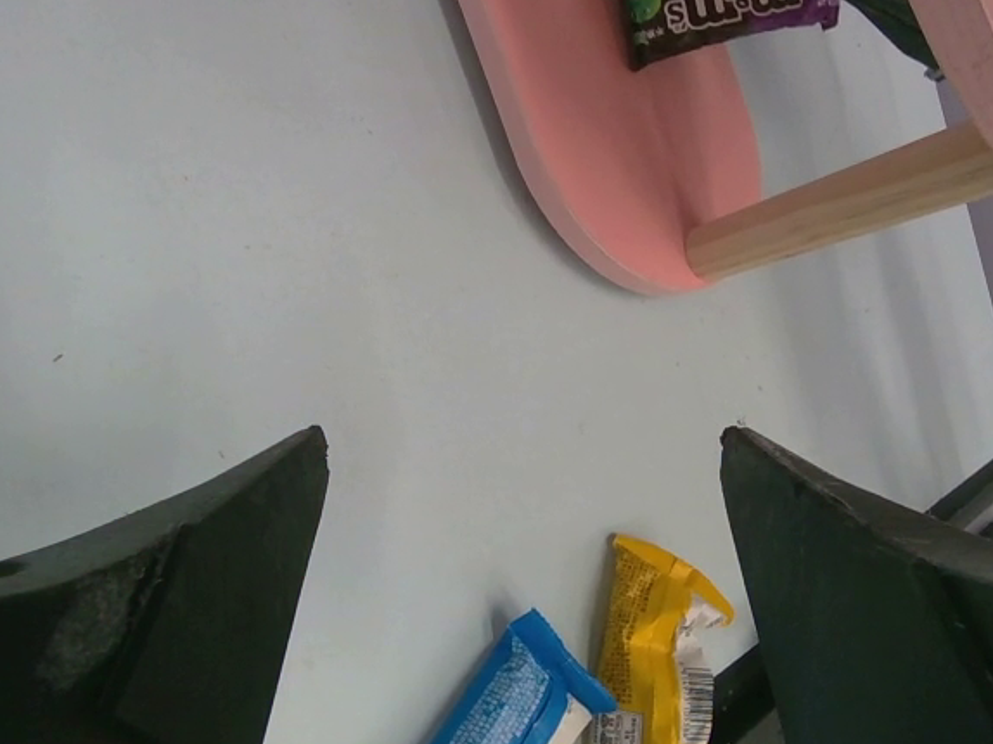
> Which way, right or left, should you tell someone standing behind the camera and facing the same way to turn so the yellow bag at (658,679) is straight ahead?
right
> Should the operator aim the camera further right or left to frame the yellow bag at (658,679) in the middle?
right
